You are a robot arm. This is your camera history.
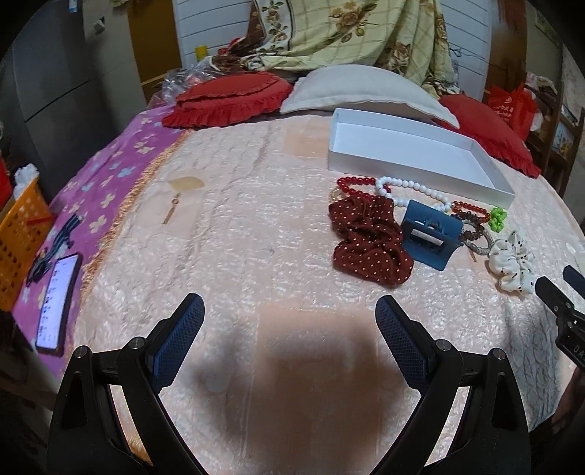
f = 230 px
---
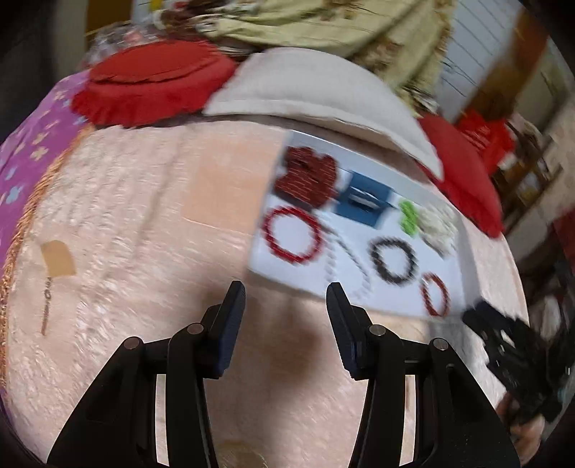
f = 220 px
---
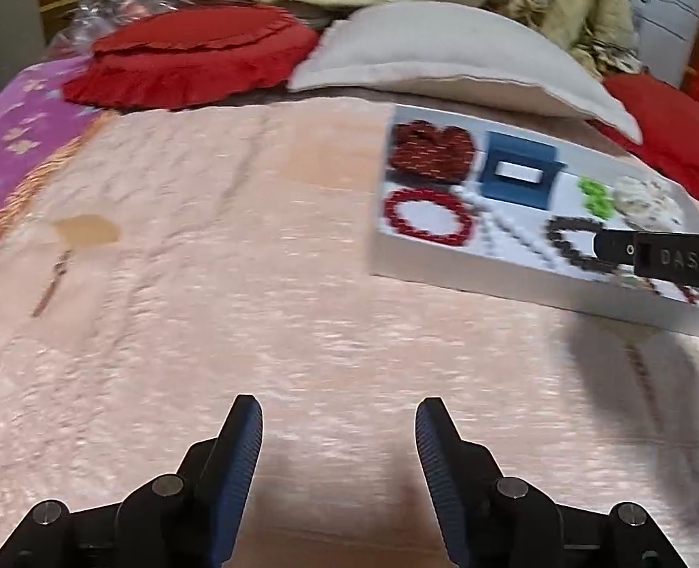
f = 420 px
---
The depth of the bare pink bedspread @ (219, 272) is 9.5 inches.
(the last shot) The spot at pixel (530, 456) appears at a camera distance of 6.8 inches.
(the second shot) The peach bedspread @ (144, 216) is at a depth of 7.6 inches.
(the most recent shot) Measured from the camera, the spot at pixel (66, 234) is 10.3 inches away.
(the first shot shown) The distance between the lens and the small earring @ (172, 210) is 10.7 inches.
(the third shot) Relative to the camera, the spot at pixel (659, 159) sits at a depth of 17.6 inches.
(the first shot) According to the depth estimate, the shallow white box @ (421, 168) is 10.2 inches from the camera.
